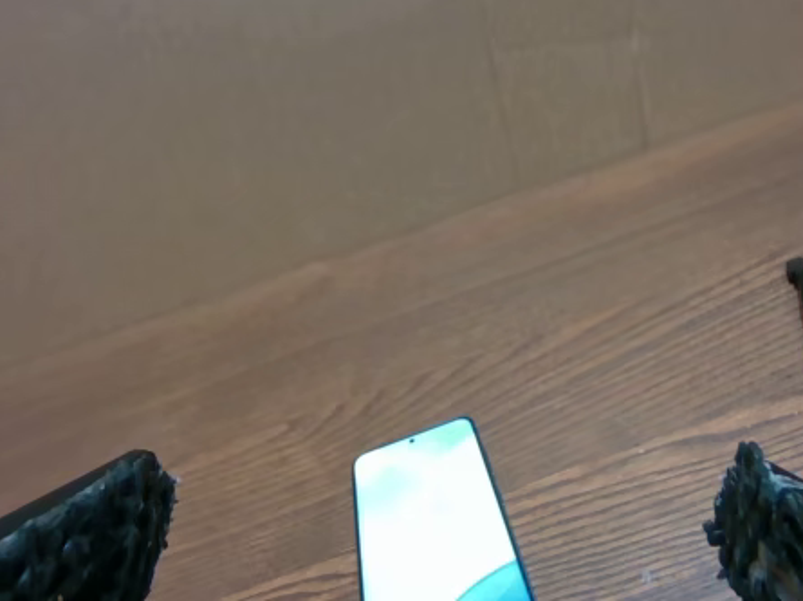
Question: In the picture from the camera on the wrist, what's the up/down difference between the phone and the gripper's direction line?
Options: up by 16.5 cm | down by 16.5 cm
Answer: down by 16.5 cm

Question: Sideways, where's the phone compared to the fingertips?
Answer: left by 0.7 cm

Question: What is the remaining forward travel for the fingers to reach the phone?
Options: 2.3 cm | 4.1 cm | 7.2 cm | 12.6 cm
Answer: 12.6 cm

